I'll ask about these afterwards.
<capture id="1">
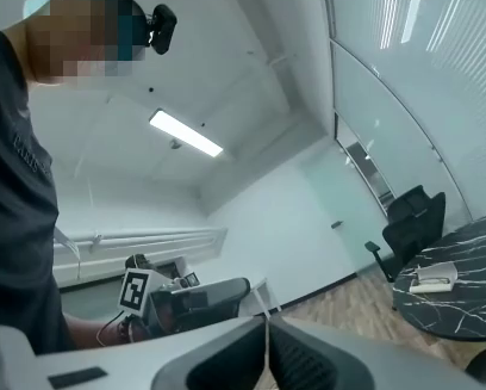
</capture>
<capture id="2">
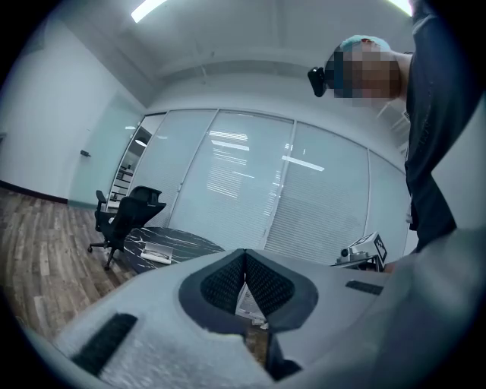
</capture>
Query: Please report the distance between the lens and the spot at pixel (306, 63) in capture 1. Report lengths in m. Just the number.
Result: 2.1
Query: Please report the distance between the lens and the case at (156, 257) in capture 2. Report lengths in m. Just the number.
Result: 0.5
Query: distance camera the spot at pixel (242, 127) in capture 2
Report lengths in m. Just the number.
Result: 1.3
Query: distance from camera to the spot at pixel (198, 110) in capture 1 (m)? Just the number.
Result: 2.8
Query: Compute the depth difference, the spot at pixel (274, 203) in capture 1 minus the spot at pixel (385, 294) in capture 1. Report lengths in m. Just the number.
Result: 1.9
